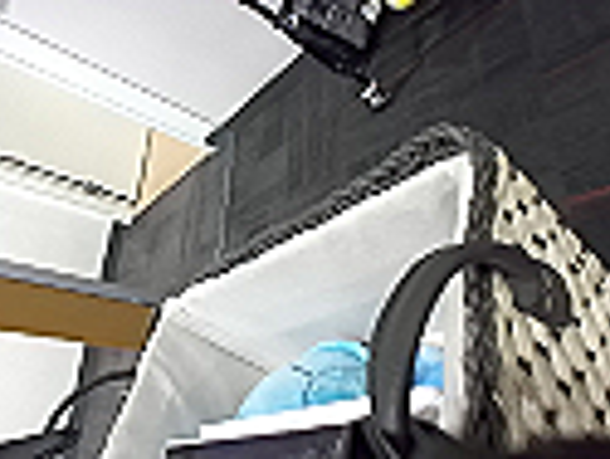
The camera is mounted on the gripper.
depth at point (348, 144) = 150.5 centimetres
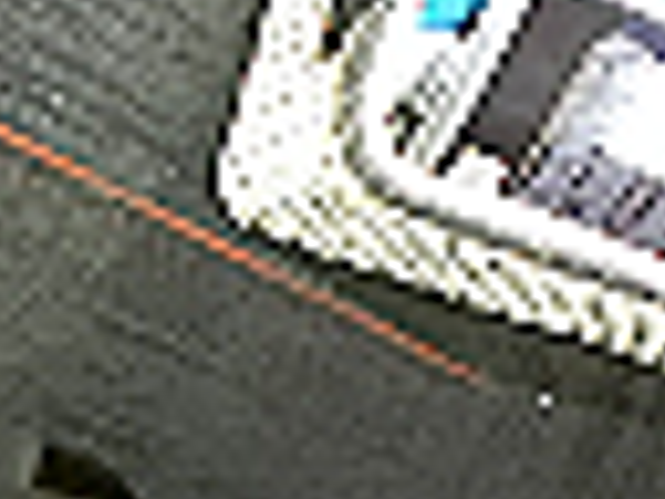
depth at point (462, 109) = 46.8 centimetres
